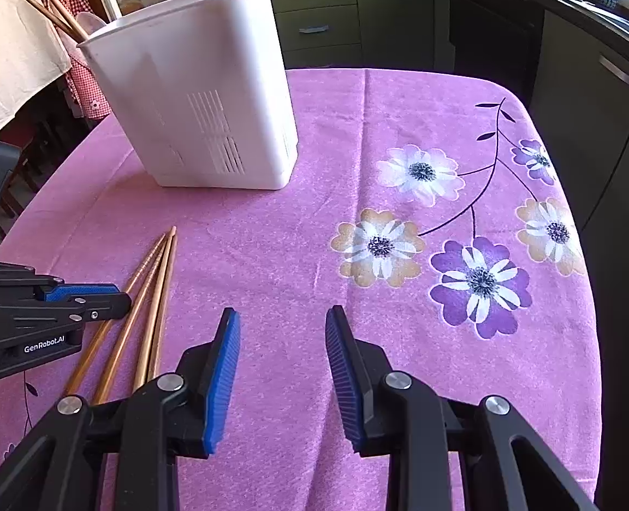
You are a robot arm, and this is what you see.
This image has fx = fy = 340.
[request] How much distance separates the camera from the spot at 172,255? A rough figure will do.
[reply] Close to 9 in.
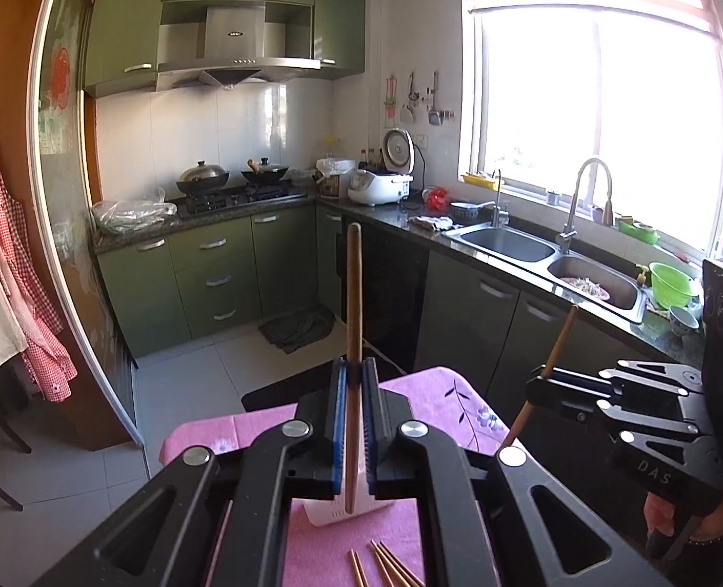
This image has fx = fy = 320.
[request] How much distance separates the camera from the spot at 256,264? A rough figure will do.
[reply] Close to 69 in.
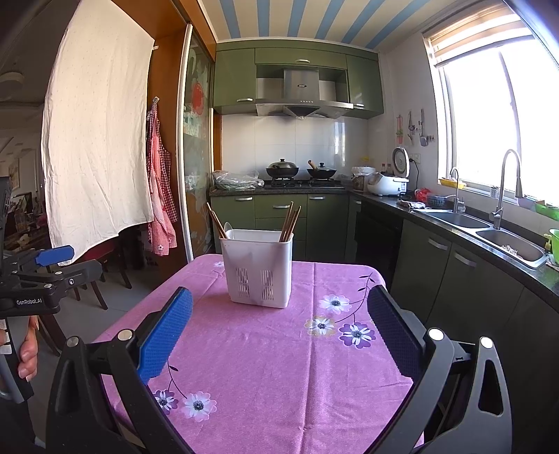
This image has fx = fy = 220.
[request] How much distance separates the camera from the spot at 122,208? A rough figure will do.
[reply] Close to 43 in.
